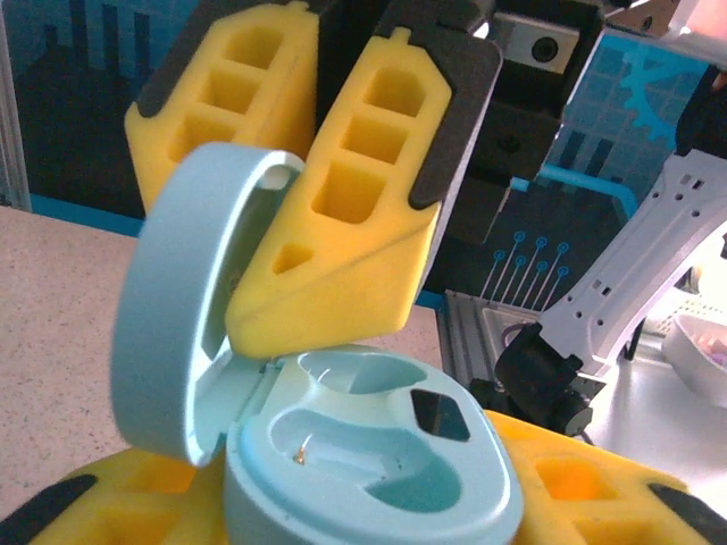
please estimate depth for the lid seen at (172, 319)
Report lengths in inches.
~1.8 inches
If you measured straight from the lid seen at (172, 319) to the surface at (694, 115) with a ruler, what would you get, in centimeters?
~43.7 centimeters
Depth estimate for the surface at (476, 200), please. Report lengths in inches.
~5.1 inches
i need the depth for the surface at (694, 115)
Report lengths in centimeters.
~35.0 centimeters
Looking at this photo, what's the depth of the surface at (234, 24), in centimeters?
~8.6 centimeters
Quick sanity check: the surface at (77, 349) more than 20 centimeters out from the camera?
yep
